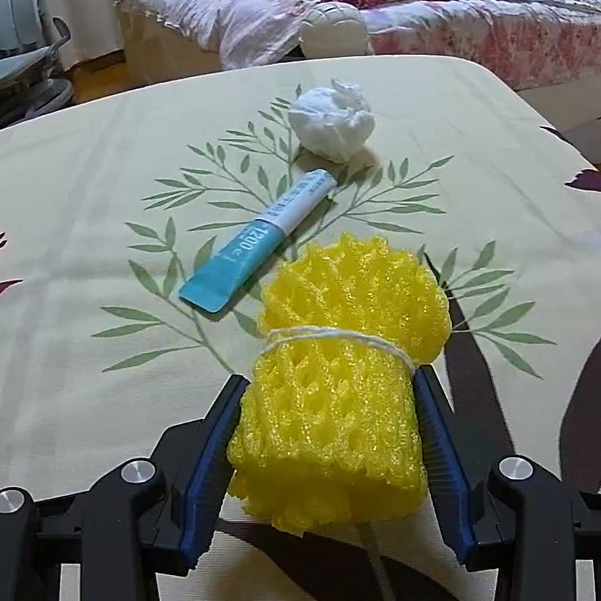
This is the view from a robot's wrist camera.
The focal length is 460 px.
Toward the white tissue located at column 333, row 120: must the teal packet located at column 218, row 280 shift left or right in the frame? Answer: right
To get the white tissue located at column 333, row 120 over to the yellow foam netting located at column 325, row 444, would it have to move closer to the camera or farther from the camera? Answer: closer
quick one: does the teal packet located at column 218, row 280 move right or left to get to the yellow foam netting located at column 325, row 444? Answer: right
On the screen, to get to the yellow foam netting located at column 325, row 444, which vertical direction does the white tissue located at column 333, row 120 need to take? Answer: down
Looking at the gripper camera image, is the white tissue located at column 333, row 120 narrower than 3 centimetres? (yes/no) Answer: No.
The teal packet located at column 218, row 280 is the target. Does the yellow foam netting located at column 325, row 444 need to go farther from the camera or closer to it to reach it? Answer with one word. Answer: farther
